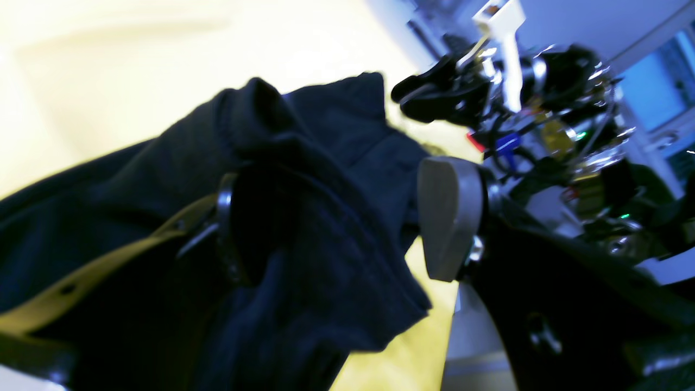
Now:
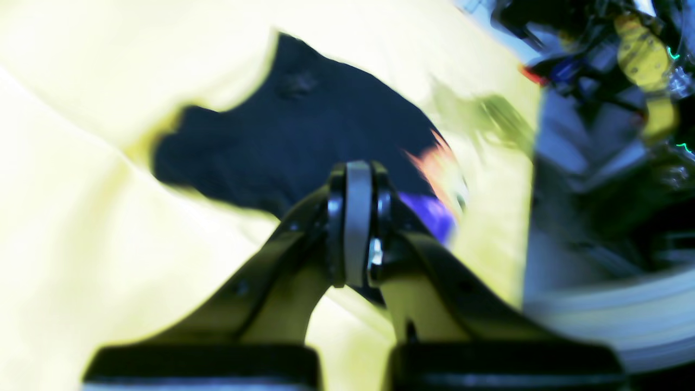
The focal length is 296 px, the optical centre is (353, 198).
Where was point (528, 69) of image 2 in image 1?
[474, 140]
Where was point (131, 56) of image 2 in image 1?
out of view
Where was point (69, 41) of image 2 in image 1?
out of view
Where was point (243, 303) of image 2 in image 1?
on the gripper
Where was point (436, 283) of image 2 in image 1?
on the gripper
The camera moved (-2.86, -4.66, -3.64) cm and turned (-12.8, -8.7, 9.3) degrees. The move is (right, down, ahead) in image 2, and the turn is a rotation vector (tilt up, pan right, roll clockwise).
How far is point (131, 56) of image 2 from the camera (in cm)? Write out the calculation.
In image 1: out of view, so can't triangulate
Estimated depth: about 22.6 cm
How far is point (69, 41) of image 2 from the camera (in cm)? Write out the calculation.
In image 1: out of view, so can't triangulate
Estimated depth: about 21.0 cm
